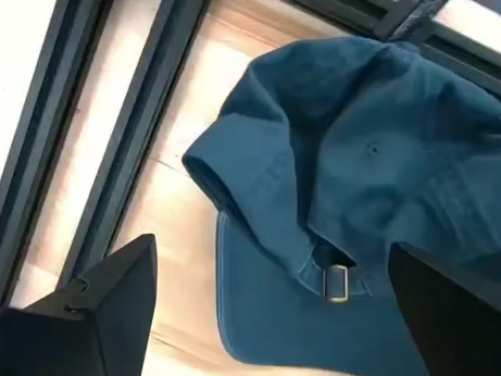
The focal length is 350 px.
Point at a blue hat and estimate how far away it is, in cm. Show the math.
Position in the image: (361, 153)
Opposite edges: (227, 348), (471, 83)
Apparent size = √((471 - 227)² + (348 - 83)²) = 360 px
Physical size ≈ 20.7 cm
Depth = focal length × physical size / apparent size = 350 × 20.7 / 360 = 20.1 cm
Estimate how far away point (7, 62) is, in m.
0.211
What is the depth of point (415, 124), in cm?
19.5
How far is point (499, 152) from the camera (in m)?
0.178
